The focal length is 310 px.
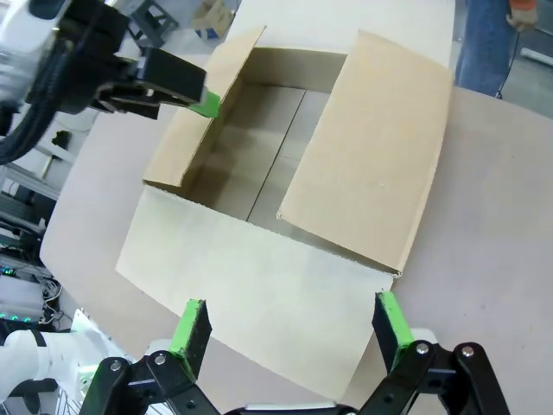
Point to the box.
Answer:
(285, 173)

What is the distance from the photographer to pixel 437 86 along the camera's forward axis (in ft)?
0.897

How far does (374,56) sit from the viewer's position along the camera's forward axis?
0.283 metres

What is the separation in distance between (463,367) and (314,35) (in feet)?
1.406

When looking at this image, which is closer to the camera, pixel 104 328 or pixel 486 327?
pixel 486 327

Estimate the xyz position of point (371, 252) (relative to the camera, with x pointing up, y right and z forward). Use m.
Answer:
(-0.029, 0.082, 0.248)

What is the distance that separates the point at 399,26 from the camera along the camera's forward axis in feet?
1.054

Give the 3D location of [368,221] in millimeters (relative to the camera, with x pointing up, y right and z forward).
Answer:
(-4, 81, 254)

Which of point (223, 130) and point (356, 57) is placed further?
point (223, 130)

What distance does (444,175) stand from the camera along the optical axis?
0.352 meters

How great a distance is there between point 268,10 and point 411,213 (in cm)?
40.1

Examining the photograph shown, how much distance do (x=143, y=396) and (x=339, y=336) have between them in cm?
20.2

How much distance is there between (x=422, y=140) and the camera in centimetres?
26.3

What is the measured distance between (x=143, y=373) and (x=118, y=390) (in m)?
0.012

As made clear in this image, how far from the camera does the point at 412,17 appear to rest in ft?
1.029

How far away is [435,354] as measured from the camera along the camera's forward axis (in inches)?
3.57

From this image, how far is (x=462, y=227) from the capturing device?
1.068ft

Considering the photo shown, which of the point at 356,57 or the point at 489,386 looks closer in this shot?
the point at 489,386
